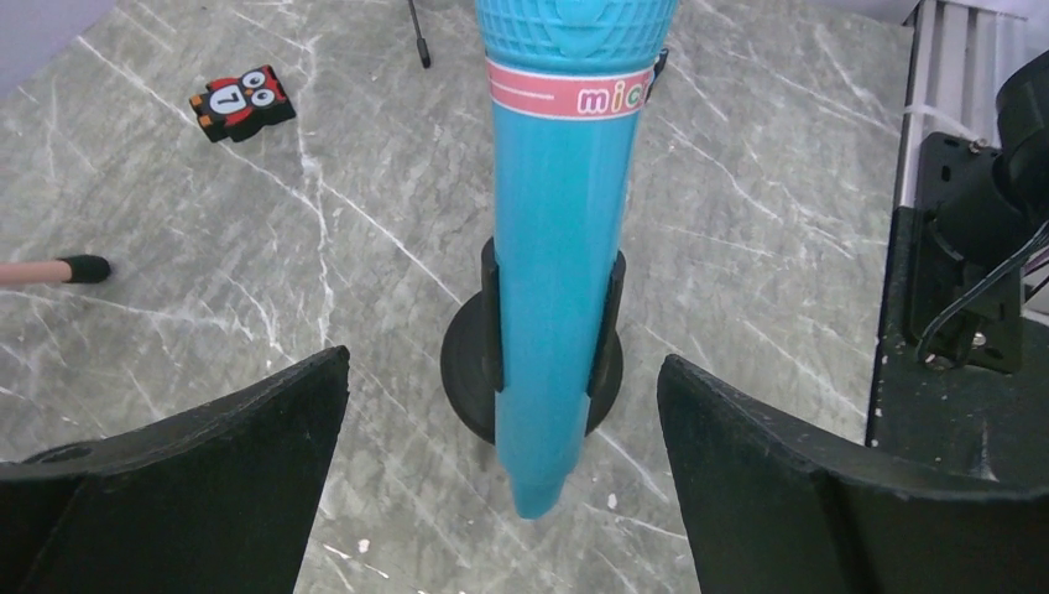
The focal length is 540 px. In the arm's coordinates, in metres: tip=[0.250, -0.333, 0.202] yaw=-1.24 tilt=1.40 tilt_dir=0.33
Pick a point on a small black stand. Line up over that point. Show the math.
Small black stand: pixel (468, 337)
Spot straight below the gripper: (503, 393)
Error right in the picture ≈ -0.029 m
Error up in the picture ≈ 0.088 m
Picture right, in the arm's axes = (cos(yaw), sin(yaw)) = (cos(-1.24), sin(-1.24)) = (0.325, -0.946)
Picture up, in the arm's axes = (-sin(yaw), cos(yaw)) = (0.946, 0.325)
Move = error right × picture right + error up × picture up = -0.029 × (0.325, -0.946) + 0.088 × (0.946, 0.325) = (0.074, 0.056) m
Target = tip + move = (0.250, -0.333) + (0.074, 0.056) = (0.324, -0.277) m
Length of the move = √(0.074² + 0.056²) = 0.093 m
Lined up to begin with (within 0.02 m)? 0.093 ≥ 0.02, so no
